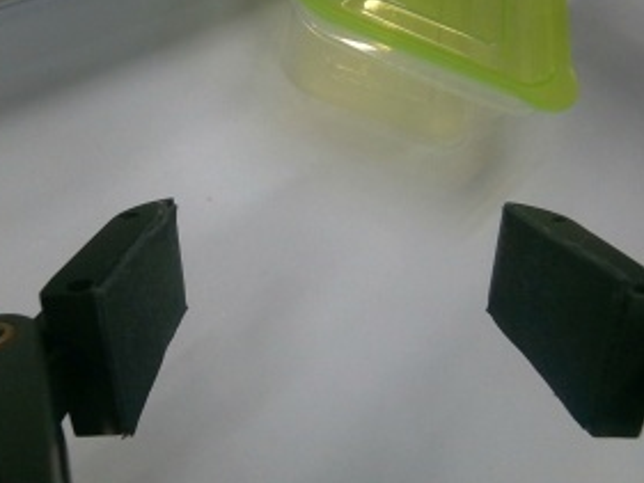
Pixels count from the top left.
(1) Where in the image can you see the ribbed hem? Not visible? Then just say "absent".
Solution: absent
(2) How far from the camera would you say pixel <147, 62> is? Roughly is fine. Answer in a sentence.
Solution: The camera's distance to pixel <147, 62> comes out to 0.19 m.
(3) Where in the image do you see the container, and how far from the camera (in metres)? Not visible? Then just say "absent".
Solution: <438, 51>, 0.17 m
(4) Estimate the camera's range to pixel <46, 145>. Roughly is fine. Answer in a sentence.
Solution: Pixel <46, 145> lies at roughly 0.16 m from the camera.
